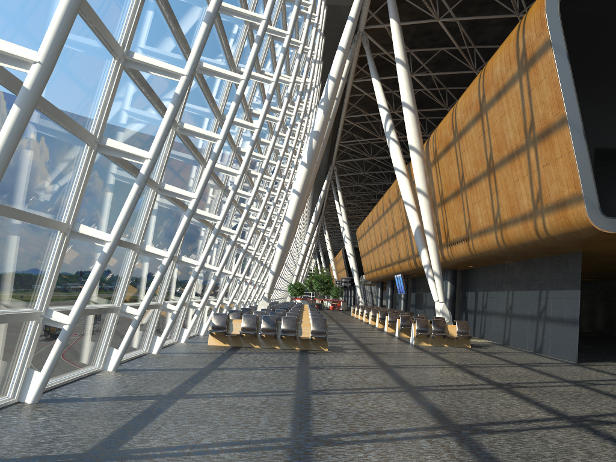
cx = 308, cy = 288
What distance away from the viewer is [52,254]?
6451 mm

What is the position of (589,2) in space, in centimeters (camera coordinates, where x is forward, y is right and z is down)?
(1163, 618, -628)

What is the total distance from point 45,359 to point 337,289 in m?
57.4

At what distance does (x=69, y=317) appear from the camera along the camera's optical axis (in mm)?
6487

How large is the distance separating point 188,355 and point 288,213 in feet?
35.4

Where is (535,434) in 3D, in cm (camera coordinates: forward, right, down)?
(614, 263, 169)

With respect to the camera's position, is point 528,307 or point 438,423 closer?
point 438,423

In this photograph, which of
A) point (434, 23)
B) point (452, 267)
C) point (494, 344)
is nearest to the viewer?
point (494, 344)

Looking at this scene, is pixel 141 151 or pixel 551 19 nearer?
pixel 141 151

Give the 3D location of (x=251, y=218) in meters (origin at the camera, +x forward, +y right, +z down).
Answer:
(20.07, -2.15, -2.65)

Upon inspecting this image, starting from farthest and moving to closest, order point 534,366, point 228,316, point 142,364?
point 228,316
point 534,366
point 142,364

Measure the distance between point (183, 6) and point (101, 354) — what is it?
5811mm

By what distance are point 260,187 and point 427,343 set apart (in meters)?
8.43

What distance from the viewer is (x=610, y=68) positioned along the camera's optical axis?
49.6 ft

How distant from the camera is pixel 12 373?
6366mm

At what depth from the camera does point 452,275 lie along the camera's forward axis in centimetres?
2532

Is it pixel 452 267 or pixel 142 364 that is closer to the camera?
pixel 142 364

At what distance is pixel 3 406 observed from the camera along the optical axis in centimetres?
623

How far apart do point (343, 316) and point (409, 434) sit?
33.3 meters

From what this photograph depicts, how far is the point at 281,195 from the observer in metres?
30.9

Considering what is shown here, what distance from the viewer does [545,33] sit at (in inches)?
429

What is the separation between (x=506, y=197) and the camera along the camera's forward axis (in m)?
14.5

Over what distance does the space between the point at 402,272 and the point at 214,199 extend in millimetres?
20138
